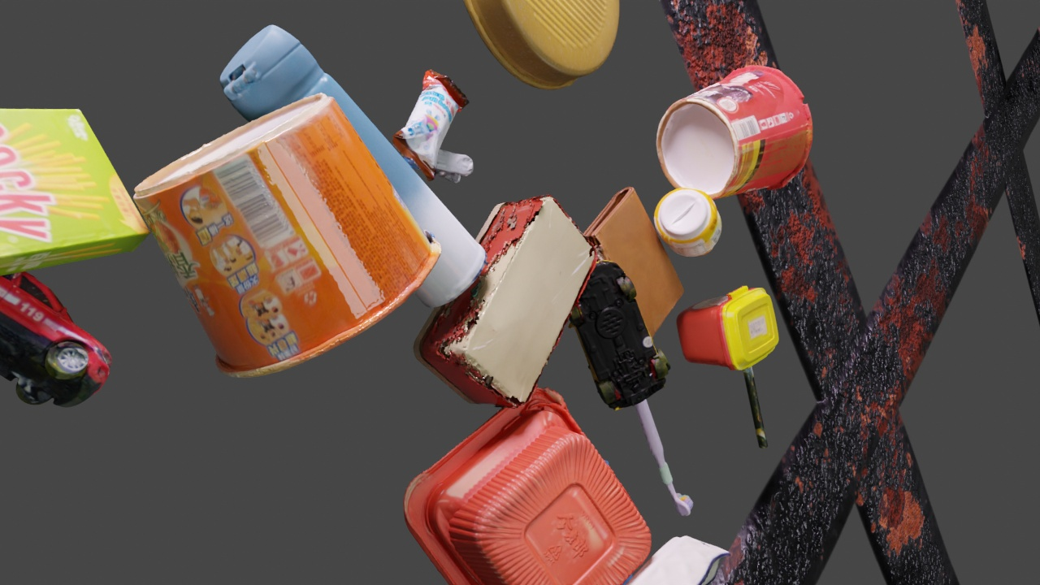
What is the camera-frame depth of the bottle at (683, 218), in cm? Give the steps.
Opposite edges: (687, 188), (687, 257)
Actual size across the view ≈ 7.2 cm
Size in pixels = 257 - 188 = 69 px
Focal length ≈ 750 px
Depth = focal length · actual size / size in pixels = 750 · 7.2 / 69 = 78.3 cm
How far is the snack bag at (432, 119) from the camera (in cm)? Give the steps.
Opposite edges: (432, 70), (432, 180)
Actual size across the view ≈ 8.6 cm
Size in pixels = 180 - 70 = 110 px
Depth = focal length · actual size / size in pixels = 750 · 8.6 / 110 = 58.6 cm
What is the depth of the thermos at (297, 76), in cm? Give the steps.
Opposite edges: (240, 47), (471, 284)
Actual size across the view ≈ 23.4 cm
Size in pixels = √((471 - 240)² + (284 - 47)²) = 331 px
Depth = focal length · actual size / size in pixels = 750 · 23.4 / 331 = 53.0 cm
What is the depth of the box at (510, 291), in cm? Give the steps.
Opposite edges: (565, 211), (458, 392)
Actual size across the view ≈ 17.1 cm
Size in pixels = √((565 - 458)² + (392 - 211)²) = 210 px
Depth = focal length · actual size / size in pixels = 750 · 17.1 / 210 = 61.1 cm
